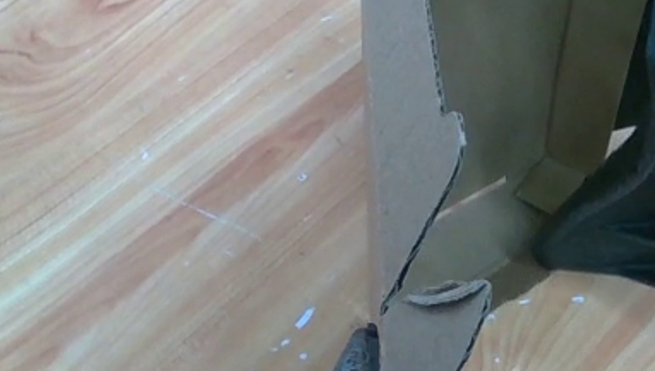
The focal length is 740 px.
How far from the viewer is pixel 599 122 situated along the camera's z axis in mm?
257

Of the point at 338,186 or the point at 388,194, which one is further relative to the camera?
the point at 338,186

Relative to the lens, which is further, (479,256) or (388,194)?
(479,256)

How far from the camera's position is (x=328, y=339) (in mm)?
249

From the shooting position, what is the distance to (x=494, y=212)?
0.272 metres

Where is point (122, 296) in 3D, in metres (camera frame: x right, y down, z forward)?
(-0.067, 0.037, 0.251)

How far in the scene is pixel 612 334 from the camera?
259mm

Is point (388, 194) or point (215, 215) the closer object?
point (388, 194)

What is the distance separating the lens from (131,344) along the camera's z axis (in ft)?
0.798

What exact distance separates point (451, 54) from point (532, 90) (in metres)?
0.041

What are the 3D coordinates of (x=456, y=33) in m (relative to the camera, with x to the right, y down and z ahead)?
(0.039, -0.045, 0.225)

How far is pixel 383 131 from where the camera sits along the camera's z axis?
0.127m

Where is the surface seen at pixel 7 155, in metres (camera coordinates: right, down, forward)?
(-0.111, -0.010, 0.271)

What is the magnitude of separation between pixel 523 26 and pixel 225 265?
0.126 metres

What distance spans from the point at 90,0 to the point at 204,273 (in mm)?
124

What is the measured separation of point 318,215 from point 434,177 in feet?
0.512

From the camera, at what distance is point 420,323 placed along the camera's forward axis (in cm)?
10.6

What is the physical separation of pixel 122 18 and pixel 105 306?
11.8cm

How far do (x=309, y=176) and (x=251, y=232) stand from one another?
0.103ft

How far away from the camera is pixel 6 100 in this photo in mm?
282

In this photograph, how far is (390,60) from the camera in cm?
13.3
